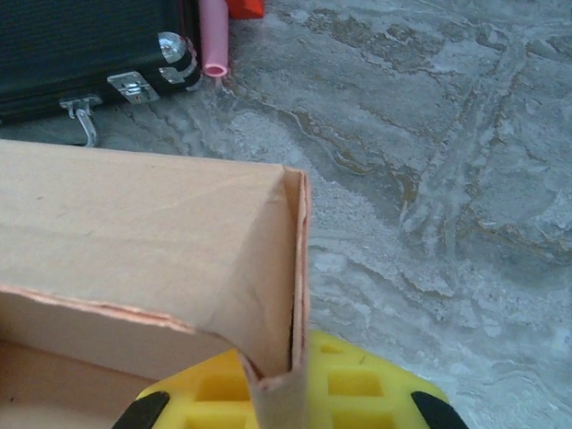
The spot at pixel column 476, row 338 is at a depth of 258 mm.
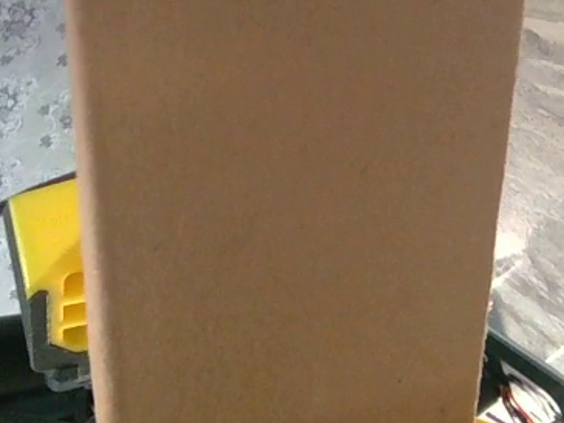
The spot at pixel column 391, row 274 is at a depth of 63 mm.
